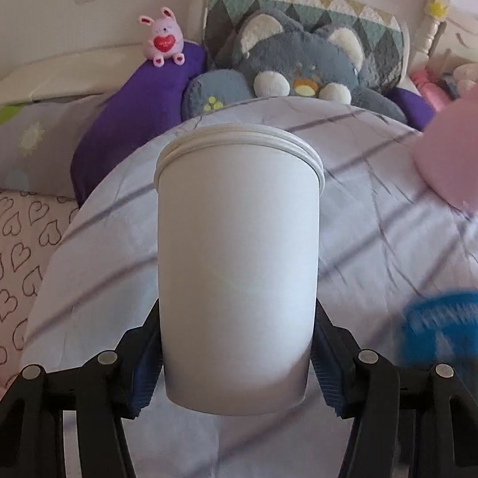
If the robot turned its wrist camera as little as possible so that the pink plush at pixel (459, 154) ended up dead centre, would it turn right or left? Right.
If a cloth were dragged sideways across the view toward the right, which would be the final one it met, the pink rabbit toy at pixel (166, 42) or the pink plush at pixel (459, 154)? The pink plush.
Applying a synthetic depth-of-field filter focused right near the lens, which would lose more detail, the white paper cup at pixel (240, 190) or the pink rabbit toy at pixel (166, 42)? The pink rabbit toy.
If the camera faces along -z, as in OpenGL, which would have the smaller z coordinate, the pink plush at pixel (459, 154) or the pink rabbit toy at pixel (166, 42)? The pink rabbit toy.
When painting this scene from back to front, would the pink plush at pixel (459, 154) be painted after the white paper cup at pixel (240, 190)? No.
